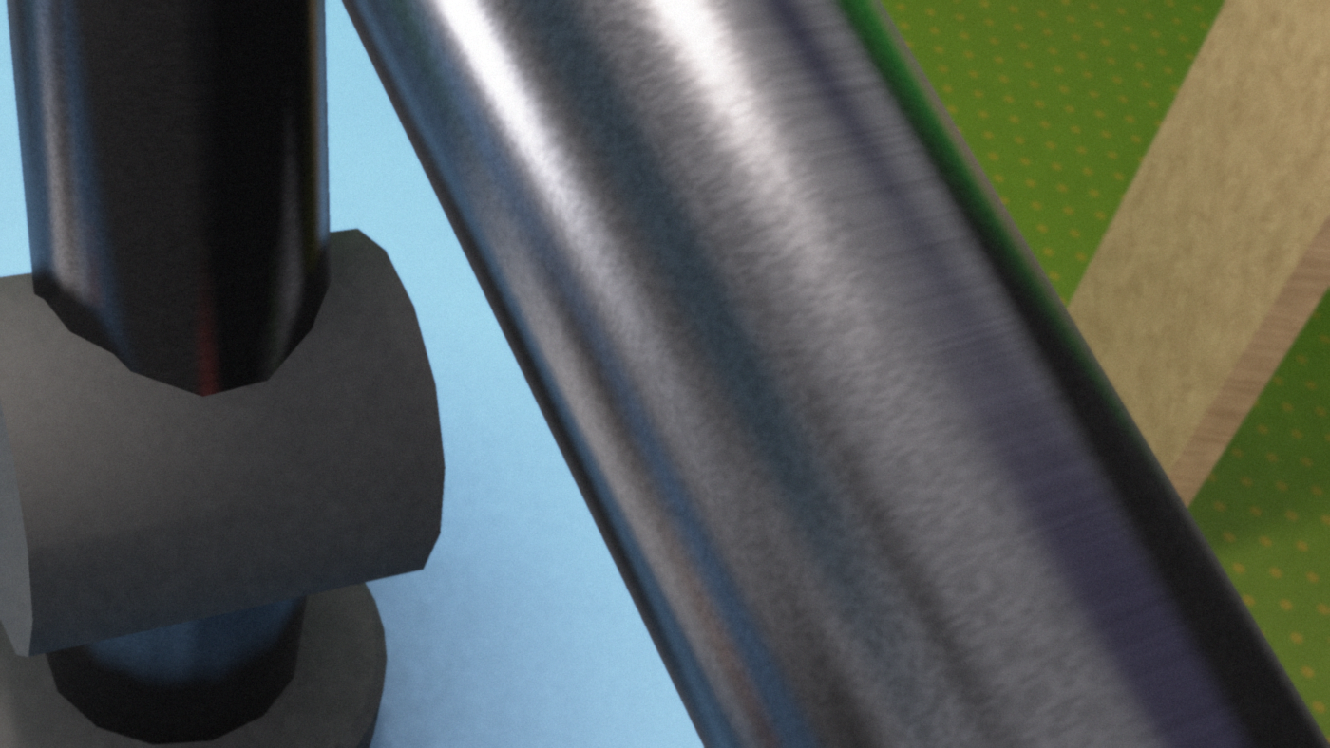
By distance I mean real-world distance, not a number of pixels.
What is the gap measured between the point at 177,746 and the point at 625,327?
1.206 ft

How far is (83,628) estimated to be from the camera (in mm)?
516

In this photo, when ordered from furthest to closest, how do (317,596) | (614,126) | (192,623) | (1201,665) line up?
(317,596), (192,623), (614,126), (1201,665)

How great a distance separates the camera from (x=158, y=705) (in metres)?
0.580

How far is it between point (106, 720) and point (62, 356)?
14.4 cm

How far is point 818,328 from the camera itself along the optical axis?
268 millimetres

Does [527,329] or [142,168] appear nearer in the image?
[527,329]

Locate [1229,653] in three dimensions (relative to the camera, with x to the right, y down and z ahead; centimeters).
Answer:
(7.5, 3.7, 26.0)

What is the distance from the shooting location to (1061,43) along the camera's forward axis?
2.526 m

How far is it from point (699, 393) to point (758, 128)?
1.55 inches

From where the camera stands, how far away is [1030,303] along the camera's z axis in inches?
11.09

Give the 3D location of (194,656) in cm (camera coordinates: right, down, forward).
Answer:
(-13.6, 8.1, 56.6)

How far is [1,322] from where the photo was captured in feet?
1.643

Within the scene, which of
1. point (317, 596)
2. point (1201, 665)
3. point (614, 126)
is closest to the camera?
point (1201, 665)

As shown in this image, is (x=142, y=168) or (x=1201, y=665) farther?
(x=142, y=168)

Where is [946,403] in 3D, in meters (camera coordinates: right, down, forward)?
(0.038, 0.004, 0.264)

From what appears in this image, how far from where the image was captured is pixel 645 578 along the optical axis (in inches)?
11.25

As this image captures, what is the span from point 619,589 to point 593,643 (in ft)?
0.090

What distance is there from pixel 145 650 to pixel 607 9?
13.21 inches

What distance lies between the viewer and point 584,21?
28.8cm

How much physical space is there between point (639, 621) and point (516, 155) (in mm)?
439

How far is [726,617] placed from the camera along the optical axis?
270mm

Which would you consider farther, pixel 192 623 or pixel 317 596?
pixel 317 596
